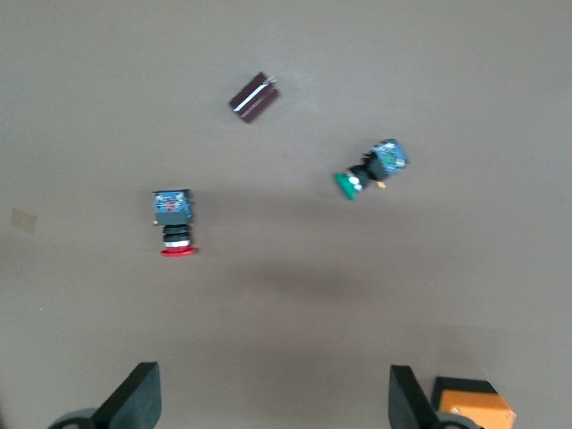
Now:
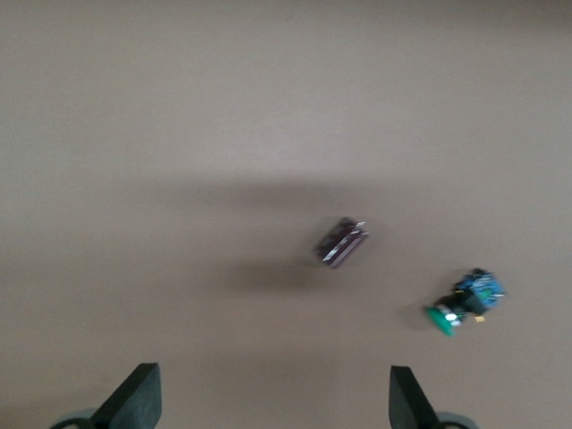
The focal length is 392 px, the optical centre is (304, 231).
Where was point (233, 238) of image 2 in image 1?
[153, 85]
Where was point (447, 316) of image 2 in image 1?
[351, 178]
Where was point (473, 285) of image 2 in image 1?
[378, 150]
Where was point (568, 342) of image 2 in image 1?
[471, 225]
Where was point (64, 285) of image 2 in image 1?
out of view
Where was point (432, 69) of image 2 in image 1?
out of view
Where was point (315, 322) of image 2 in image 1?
[228, 178]
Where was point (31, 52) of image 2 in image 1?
out of view
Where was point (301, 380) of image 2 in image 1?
[212, 235]
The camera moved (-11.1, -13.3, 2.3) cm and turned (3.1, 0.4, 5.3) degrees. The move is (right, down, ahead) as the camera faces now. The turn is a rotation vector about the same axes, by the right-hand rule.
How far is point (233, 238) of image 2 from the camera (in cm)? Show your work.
In image 1: (153, 85)
Lens distortion: small
Without the rotation = (153, 85) rotated by (-3.1, -0.4, -5.3) degrees = (141, 123)
Shift in y = 123 - 238 = -115 px
Pixels from centre = 123 - 231 = -108 px
Depth = (focal length * move down - pixels from centre * move ahead) / shift = (392 * (-13.3) - (-108) * 2.3) / (-115) = (-5213.6 - (-248.4)) / (-115) = -4965.2 / (-115) = 43.2 cm
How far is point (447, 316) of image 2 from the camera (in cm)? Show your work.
In image 1: (351, 178)
Lens distortion: small
Without the rotation = (351, 178) rotated by (-3.1, -0.4, -5.3) degrees = (344, 196)
Shift in y = 196 - 316 = -120 px
Pixels from centre = 196 - 231 = -35 px
Depth = (focal length * move down - pixels from centre * move ahead) / shift = (392 * (-13.3) - (-35) * 2.3) / (-120) = (-5213.6 - (-80.5)) / (-120) = -5133.1 / (-120) = 42.8 cm
